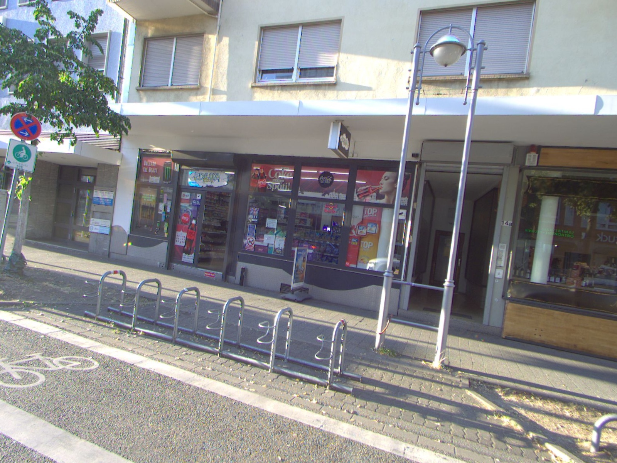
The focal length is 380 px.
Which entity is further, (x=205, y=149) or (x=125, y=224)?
(x=125, y=224)

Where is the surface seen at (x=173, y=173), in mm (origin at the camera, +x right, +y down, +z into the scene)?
(-3870, -1604, 10738)

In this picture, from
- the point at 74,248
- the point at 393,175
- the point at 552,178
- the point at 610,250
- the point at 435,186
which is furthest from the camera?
the point at 610,250

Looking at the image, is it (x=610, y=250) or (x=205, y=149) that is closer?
(x=205, y=149)

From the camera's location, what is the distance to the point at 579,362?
21.7 feet

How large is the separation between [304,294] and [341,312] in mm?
1128

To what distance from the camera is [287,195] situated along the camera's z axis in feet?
30.7

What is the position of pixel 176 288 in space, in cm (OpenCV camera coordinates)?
(-297, 121, 834)

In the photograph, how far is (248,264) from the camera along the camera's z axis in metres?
9.69

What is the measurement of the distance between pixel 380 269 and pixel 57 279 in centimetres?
670

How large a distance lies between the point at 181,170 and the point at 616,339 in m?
10.3

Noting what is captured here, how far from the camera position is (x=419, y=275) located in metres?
10.9

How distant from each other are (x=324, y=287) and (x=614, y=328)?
17.8ft

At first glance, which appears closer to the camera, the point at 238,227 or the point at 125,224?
the point at 238,227

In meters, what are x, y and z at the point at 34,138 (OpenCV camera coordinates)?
(-4.35, -1.42, 5.91)

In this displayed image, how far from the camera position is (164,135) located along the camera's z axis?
10.7m

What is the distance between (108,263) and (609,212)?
39.2 feet

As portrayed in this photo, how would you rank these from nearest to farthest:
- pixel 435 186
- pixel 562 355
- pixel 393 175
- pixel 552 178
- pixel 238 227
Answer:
1. pixel 562 355
2. pixel 552 178
3. pixel 393 175
4. pixel 238 227
5. pixel 435 186

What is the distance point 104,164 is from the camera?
37.9 feet

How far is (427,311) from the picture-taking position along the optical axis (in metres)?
8.55

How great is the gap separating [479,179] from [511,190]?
5.34 feet

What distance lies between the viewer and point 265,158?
31.5 ft

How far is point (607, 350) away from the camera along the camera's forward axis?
6.97 metres
